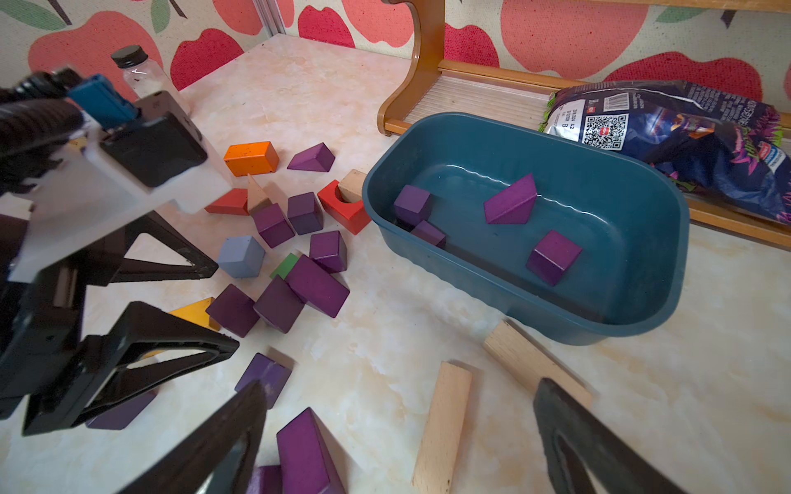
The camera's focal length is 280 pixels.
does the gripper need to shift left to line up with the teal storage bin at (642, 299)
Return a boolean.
False
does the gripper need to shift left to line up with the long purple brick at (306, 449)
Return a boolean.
True
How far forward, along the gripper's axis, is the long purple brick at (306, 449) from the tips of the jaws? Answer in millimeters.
About 50 mm.
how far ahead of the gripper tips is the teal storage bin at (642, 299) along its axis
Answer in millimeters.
About 101 mm.
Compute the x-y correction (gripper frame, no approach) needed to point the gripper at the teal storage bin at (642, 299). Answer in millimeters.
Right: 177 mm and down: 41 mm.
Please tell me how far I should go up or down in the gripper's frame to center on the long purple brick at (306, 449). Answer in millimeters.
Down: 125 mm.
